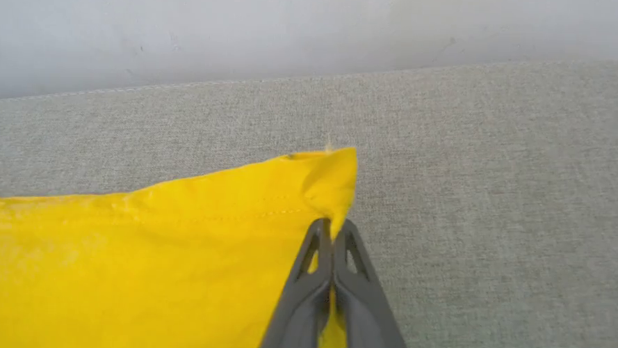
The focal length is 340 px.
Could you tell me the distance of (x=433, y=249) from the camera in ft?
0.494

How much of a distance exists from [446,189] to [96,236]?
0.176 meters

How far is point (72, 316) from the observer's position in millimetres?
155

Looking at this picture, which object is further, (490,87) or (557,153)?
(490,87)

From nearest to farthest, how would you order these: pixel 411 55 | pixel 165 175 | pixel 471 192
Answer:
pixel 471 192, pixel 165 175, pixel 411 55

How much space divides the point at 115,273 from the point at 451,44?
0.294m

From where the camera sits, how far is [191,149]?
0.195 metres

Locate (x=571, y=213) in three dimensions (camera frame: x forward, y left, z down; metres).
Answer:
(0.154, -0.127, 0.019)

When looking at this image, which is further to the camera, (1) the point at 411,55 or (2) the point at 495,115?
(1) the point at 411,55

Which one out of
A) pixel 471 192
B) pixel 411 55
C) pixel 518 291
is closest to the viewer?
pixel 518 291

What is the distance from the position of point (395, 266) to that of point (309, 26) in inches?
8.31

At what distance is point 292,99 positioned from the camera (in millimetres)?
211

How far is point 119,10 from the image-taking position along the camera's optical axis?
0.273 m

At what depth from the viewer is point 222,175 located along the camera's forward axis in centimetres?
17.2

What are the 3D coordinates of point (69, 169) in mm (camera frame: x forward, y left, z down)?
(198, 134, -2)

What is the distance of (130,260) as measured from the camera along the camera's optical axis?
0.166 meters

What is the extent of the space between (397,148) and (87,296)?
16.6cm

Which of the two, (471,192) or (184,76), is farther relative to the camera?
(184,76)

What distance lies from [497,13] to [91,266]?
1.044ft

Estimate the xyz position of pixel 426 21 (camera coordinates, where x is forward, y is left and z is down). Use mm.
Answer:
(270, -94, -123)

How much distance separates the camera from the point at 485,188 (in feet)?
0.537

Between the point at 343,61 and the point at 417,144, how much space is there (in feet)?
0.516

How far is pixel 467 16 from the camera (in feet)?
0.864
